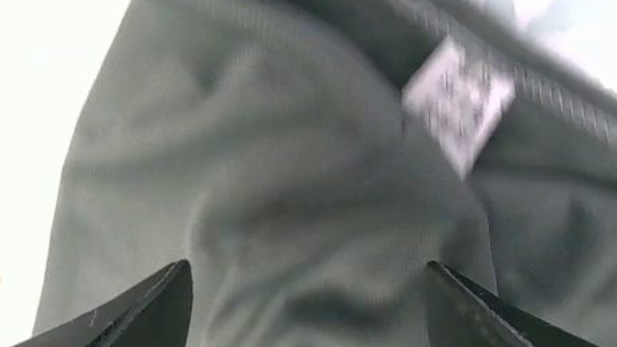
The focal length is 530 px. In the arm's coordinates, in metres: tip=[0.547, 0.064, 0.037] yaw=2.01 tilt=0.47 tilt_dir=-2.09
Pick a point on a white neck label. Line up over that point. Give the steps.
White neck label: pixel (458, 100)
Going straight down, the gripper lands at: (320, 244)
Offset right in the picture ≈ 0.035 m
Offset up in the picture ≈ 0.049 m
Picture right, in the arm's axes = (cos(yaw), sin(yaw)) = (cos(2.01), sin(2.01)) = (-0.425, 0.905)
Picture up, in the arm's axes = (-sin(yaw), cos(yaw)) = (-0.905, -0.425)
Move = offset right × picture right + offset up × picture up = 0.035 × (-0.425, 0.905) + 0.049 × (-0.905, -0.425) = (-0.059, 0.011) m
New position = tip + move = (0.547, 0.064) + (-0.059, 0.011) = (0.488, 0.075) m
Length of the move = √((-0.059)² + 0.011²) = 0.060 m
Lined up before moving (within 0.02 m)? 0.060 ≥ 0.02, so no
